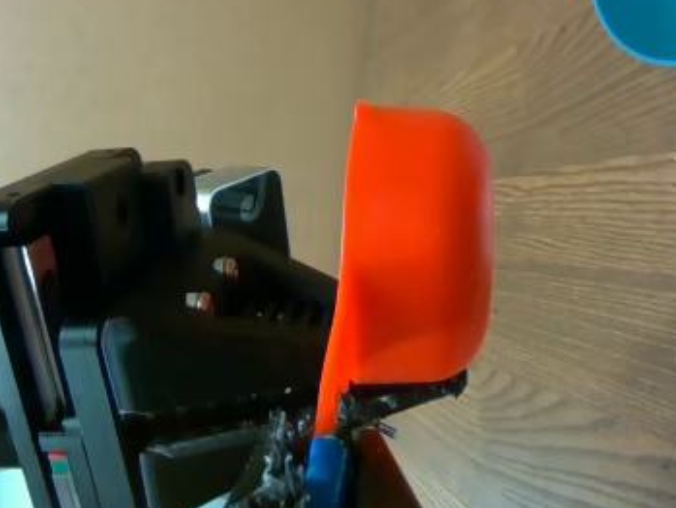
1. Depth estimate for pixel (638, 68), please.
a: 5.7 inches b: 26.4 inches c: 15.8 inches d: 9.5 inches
c
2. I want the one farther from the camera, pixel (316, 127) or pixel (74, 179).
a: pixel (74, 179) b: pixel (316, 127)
b
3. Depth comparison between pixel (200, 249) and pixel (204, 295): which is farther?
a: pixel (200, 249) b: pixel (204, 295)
a
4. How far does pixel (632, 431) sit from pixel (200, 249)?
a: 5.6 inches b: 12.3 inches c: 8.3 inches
b
